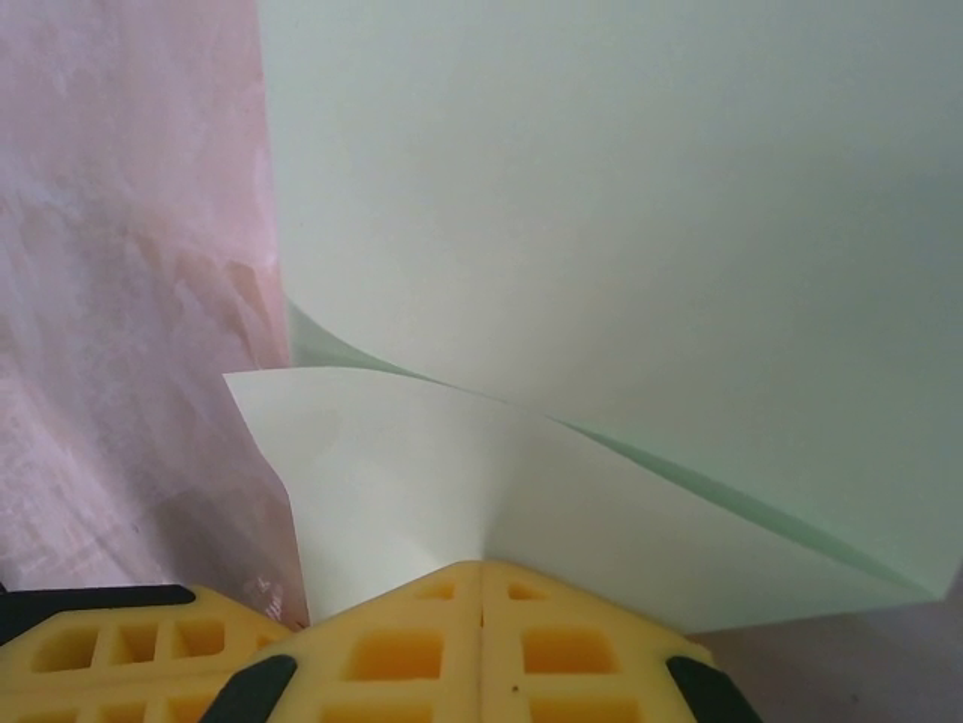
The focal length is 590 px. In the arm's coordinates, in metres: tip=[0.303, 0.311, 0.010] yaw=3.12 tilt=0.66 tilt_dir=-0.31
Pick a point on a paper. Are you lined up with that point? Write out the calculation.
Paper: at (664, 226)
Where the gripper would land if it went straight down: (488, 589)
Gap right in the image ≈ 0.025 m
Gap up in the image ≈ 0.057 m
Image right, in the arm's axes = (cos(yaw), sin(yaw)) = (cos(3.12), sin(3.12)) = (-1.000, 0.022)
Image up, in the arm's axes = (-sin(yaw), cos(yaw)) = (-0.022, -1.000)
Move = gap right × image right + gap up × image up = 0.025 × (-1.000, 0.022) + 0.057 × (-0.022, -1.000) = (-0.026, -0.056) m
Goal = tip + move = (0.303, 0.311) + (-0.026, -0.056) = (0.277, 0.255) m
Length of the move = √((-0.026)² + (-0.056)²) = 0.062 m
Lined up (within 0.02 m)? 0.062 ≥ 0.02, so no
